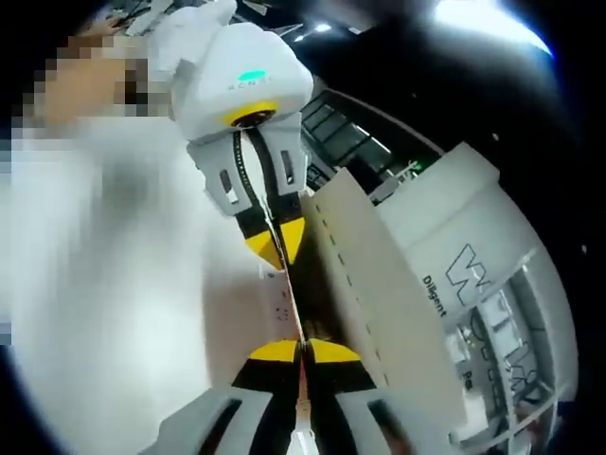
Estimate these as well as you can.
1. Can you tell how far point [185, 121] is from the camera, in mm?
It's about 68mm away.
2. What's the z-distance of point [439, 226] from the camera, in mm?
1892mm, roughly.
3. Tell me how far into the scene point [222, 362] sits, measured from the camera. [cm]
About 15.3cm from the camera.
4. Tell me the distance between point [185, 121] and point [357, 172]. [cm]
I get 361.7cm.
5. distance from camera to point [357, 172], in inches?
Estimated at 130.3in.
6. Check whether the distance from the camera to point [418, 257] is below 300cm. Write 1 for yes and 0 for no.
1
